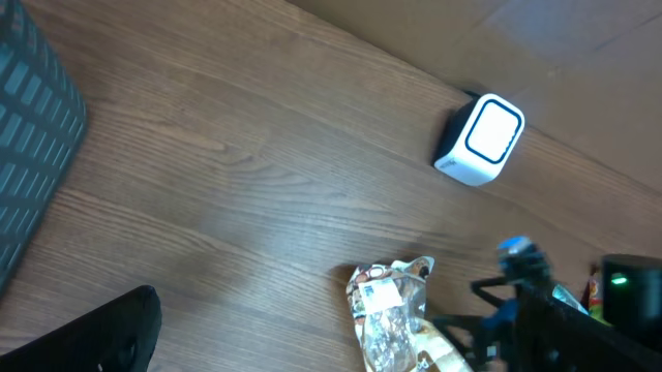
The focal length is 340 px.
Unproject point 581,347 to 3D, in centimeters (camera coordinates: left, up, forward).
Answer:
(-4.9, -3.2, 6.6)

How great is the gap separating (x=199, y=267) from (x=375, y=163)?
29.4 centimetres

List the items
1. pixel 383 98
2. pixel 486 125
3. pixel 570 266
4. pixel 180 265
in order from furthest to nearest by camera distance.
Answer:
pixel 570 266 → pixel 383 98 → pixel 486 125 → pixel 180 265

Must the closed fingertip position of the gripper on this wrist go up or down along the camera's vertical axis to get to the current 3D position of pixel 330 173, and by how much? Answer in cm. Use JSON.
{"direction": "up", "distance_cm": 5.5}

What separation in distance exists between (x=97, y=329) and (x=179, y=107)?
0.44m

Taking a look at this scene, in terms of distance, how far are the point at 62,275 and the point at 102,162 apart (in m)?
0.14

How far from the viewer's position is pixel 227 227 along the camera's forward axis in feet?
1.47

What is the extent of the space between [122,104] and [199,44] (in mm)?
133

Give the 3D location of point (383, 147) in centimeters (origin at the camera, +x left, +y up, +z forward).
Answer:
(-8.1, 6.4, 53.6)

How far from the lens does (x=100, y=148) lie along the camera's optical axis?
0.42 metres

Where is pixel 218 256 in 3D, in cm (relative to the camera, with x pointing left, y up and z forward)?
(14.9, -9.1, 43.9)

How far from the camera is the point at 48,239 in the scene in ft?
1.27

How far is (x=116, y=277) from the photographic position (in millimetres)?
401

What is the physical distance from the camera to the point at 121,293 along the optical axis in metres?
0.40

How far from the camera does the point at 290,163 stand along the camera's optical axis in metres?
0.49

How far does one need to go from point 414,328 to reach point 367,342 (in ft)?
0.20

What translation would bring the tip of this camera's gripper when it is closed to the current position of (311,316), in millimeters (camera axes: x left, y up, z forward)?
(28, -144, 366)

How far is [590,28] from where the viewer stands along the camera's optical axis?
0.42 metres

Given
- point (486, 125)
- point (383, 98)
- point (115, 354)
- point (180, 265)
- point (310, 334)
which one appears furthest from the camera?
point (383, 98)

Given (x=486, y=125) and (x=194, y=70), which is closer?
(x=194, y=70)

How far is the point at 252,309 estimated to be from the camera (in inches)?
17.35

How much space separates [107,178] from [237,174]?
0.517 feet

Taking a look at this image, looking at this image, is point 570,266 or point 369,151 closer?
point 369,151

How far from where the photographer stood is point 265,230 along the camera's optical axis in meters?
0.46

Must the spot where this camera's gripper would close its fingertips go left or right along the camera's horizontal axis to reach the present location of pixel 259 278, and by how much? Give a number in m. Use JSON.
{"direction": "left", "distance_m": 0.097}

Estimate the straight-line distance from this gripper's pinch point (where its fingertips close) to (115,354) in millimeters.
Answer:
53

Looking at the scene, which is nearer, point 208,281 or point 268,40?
point 208,281
